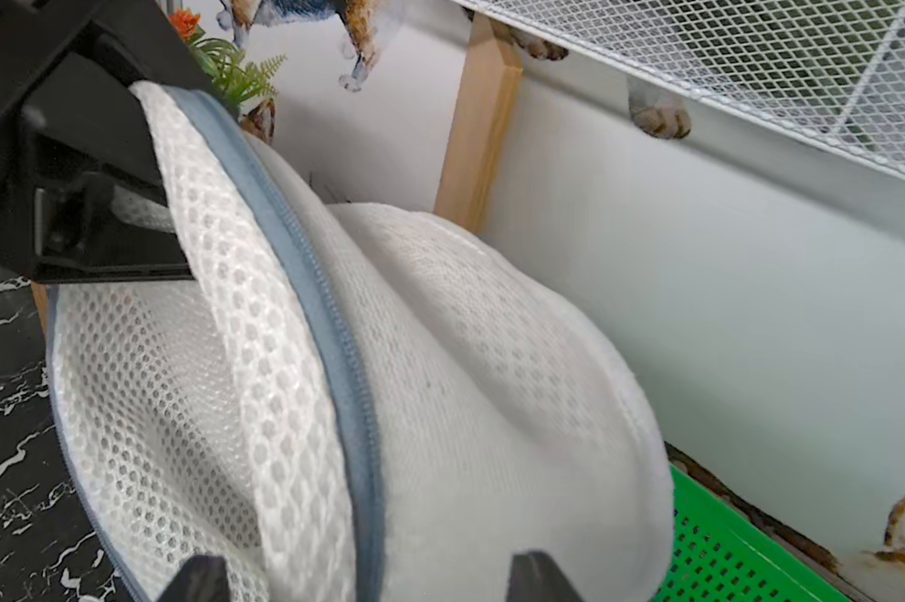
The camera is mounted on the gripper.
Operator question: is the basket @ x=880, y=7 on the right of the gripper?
yes
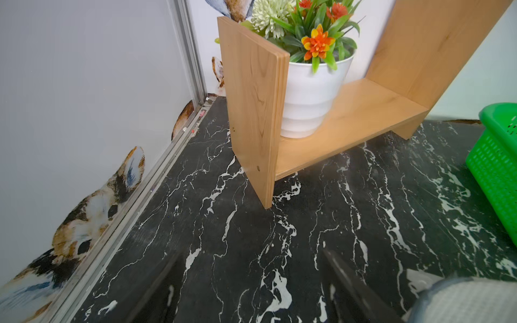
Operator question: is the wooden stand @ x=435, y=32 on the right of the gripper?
yes
